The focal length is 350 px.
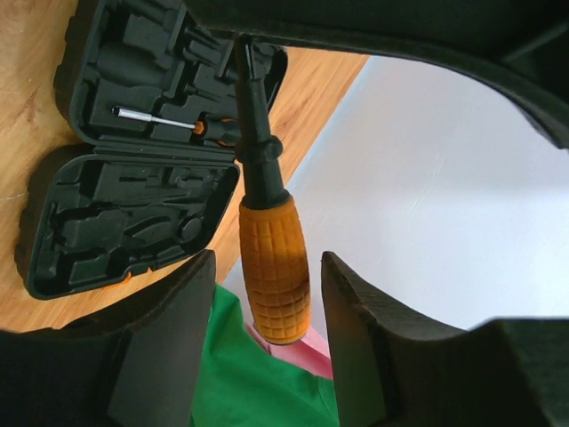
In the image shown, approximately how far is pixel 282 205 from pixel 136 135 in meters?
0.23

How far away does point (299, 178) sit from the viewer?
73.6 centimetres

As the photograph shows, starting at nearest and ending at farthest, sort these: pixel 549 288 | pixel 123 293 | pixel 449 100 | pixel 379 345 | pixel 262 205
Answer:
pixel 379 345
pixel 262 205
pixel 123 293
pixel 549 288
pixel 449 100

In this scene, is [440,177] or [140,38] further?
[440,177]

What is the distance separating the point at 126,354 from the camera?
0.06 m

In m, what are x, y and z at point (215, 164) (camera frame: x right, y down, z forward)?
(-0.078, -0.055, 0.408)

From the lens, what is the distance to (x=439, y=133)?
67.7 cm

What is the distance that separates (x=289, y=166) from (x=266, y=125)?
57.3 centimetres

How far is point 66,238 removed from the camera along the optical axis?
0.29 meters

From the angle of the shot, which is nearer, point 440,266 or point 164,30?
point 164,30

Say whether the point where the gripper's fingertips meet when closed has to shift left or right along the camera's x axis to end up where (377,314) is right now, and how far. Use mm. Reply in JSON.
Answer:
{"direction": "right", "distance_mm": 28}

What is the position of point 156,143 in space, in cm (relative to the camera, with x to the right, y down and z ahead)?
(-11.6, -6.2, 31.9)

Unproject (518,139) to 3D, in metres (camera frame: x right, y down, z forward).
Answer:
(0.440, -0.134, 0.636)

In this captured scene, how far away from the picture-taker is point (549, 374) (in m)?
0.03

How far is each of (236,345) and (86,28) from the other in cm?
44.4

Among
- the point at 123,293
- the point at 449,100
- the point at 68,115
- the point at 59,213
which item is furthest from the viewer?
the point at 449,100

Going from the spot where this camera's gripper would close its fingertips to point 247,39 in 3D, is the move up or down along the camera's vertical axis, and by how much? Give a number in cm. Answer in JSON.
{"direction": "up", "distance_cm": 7.0}

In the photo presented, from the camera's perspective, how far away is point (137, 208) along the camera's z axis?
36.8 centimetres

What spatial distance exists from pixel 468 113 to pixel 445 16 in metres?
0.69

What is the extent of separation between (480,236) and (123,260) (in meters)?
0.59

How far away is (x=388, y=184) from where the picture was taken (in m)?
0.68

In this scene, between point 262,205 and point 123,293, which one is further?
point 123,293

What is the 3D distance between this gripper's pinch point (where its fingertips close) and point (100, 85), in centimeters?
20.8

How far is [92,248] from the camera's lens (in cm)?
33.5

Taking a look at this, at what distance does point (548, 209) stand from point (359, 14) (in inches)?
26.85

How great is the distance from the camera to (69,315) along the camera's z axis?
1.263ft

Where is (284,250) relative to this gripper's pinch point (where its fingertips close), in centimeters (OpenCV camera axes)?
(0.8, -0.5, -2.3)
